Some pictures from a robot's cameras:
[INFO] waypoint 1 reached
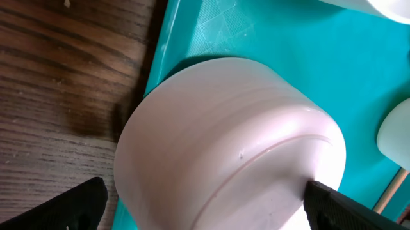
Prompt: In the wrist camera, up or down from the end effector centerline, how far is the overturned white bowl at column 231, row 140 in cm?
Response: A correction of 3.5cm up.

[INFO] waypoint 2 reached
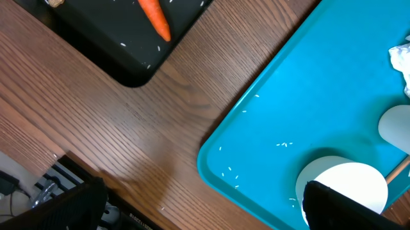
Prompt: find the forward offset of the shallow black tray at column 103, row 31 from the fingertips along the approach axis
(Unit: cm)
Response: Roughly 21.0cm ahead of the tips.

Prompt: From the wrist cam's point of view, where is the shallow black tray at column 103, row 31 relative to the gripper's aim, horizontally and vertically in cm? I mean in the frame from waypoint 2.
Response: 12.9cm to the left and 5.2cm up to line up with the shallow black tray at column 103, row 31.

